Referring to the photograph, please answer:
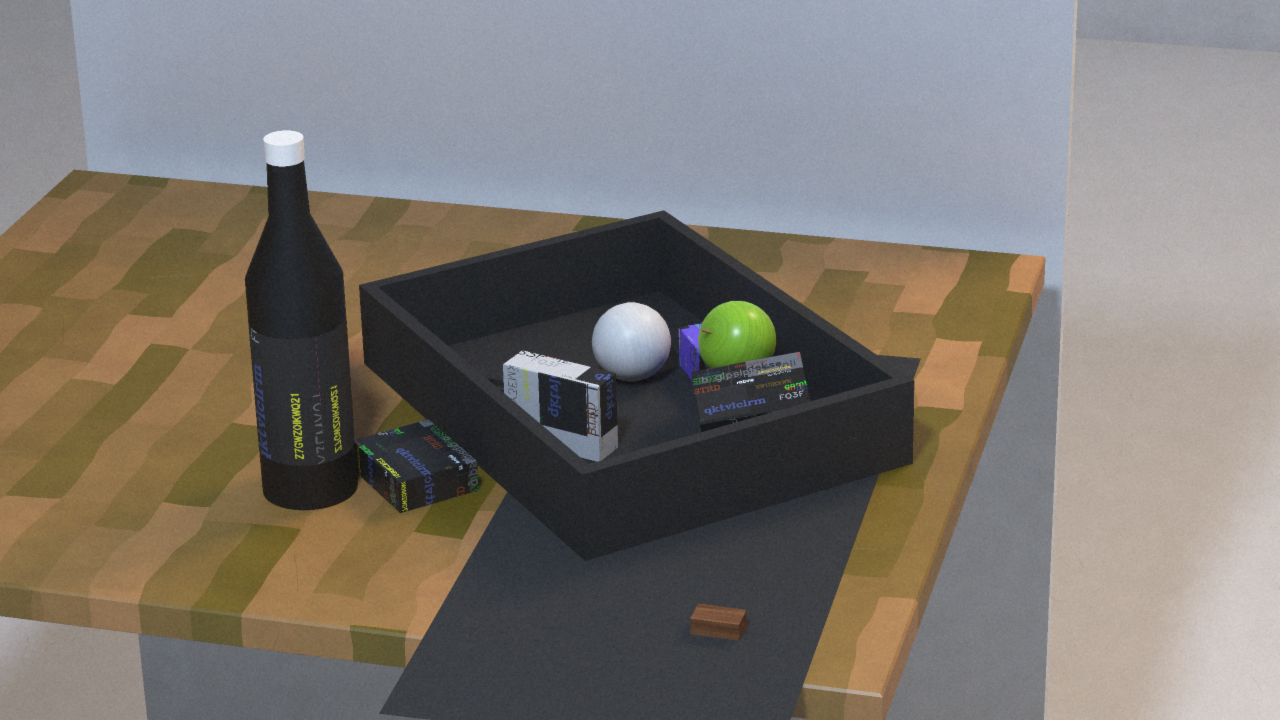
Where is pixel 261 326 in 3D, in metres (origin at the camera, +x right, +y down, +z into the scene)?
(-0.291, -0.026, 2.398)

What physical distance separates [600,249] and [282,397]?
1.427 feet

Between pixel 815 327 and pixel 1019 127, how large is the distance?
0.413m

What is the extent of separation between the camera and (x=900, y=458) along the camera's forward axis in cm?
249.8

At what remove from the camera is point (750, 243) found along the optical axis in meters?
2.903

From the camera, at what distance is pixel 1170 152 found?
511.9 centimetres

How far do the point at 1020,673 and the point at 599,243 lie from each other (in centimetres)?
70.1

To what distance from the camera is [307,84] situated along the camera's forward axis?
3.052 m

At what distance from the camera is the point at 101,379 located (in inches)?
105.34

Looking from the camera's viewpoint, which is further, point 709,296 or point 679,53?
point 679,53

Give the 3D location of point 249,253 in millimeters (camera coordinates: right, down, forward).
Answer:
(-364, -99, 2907)

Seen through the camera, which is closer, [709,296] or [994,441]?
[709,296]

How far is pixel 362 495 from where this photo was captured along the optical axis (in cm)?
247.9

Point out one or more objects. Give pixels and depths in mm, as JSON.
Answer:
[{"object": "box", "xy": [566, 401], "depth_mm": 2505}]

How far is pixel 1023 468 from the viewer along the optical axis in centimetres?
302.8

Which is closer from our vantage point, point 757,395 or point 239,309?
point 757,395

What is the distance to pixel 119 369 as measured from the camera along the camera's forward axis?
2.692m

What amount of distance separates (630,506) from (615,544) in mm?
32
